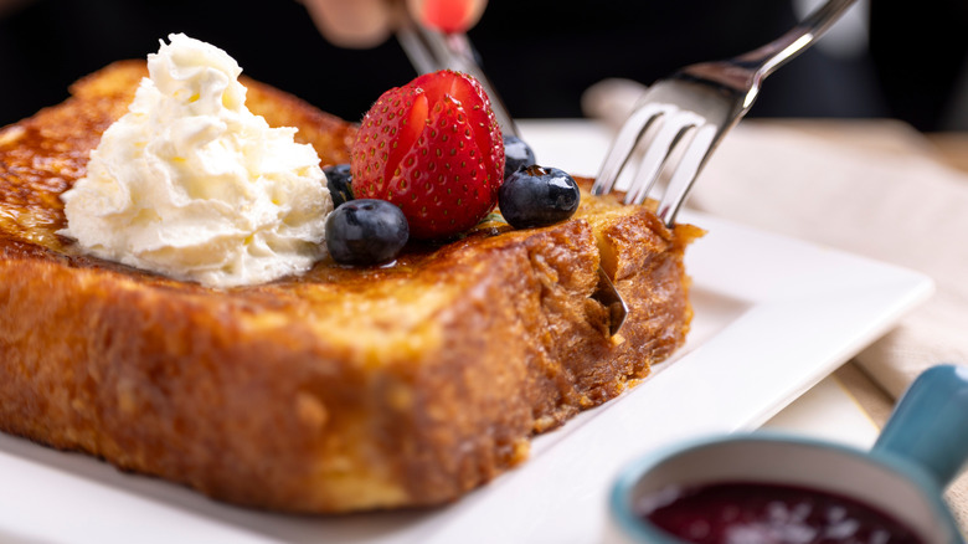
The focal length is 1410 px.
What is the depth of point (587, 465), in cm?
23.9
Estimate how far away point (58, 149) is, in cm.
30.4
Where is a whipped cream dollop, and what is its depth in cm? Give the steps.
Location: (200, 180)
Endpoints: (106, 131), (324, 247)
Span in the image = √((324 − 106)² + (247 − 131)²) = 247 px
True span ≈ 4.6 cm
Distance from the camera = focal length × true span ÷ span in the image = 1410 × 4.6 ÷ 247 = 26.3 cm
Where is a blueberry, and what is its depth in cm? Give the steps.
Location: (366, 232)
Endpoints: (327, 237), (408, 227)
Span in the image = √((408 − 327)² + (237 − 227)²) = 82 px
True span ≈ 1.5 cm
Distance from the camera = focal length × true span ÷ span in the image = 1410 × 1.5 ÷ 82 = 25.8 cm
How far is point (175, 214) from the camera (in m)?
0.257
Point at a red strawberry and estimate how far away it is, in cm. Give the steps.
Location: (432, 153)
Endpoints: (423, 75), (441, 237)
Span in the image = √((441 − 423)² + (237 − 75)²) = 163 px
True span ≈ 3.1 cm
Distance from the camera = focal length × true span ÷ span in the image = 1410 × 3.1 ÷ 163 = 26.8 cm
